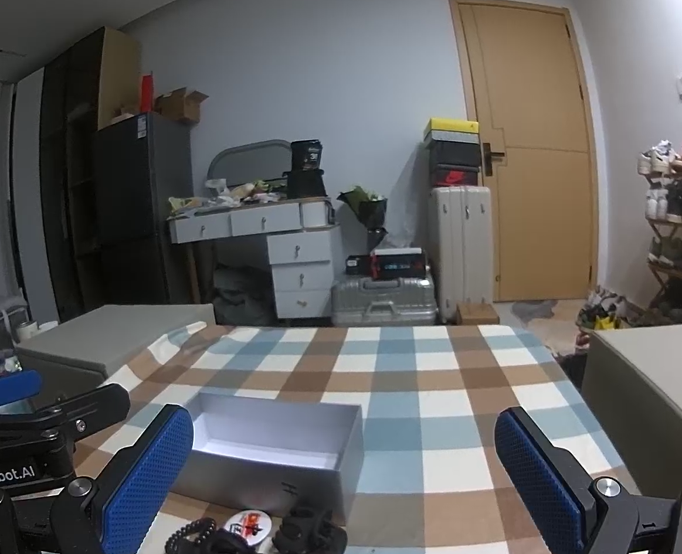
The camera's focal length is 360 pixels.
Query: Pixel (495,43) — depth?
Result: 1.89 m
Query: what is distance of pixel (470,298) to the camera
Result: 1.75 m
Query: What distance is pixel (515,204) from the camera at?
Result: 2.10 m
Query: Where along the depth axis is pixel (128,279), counting from the camera?
Result: 2.08 m
Query: Estimate depth: pixel (158,293).
Result: 2.04 m
Query: depth of pixel (190,52)
Result: 2.19 m
Query: Estimate the distance from the camera to pixel (382,66).
Result: 2.04 m
Query: distance from pixel (470,298) to pixel (495,43)?
Result: 1.73 m
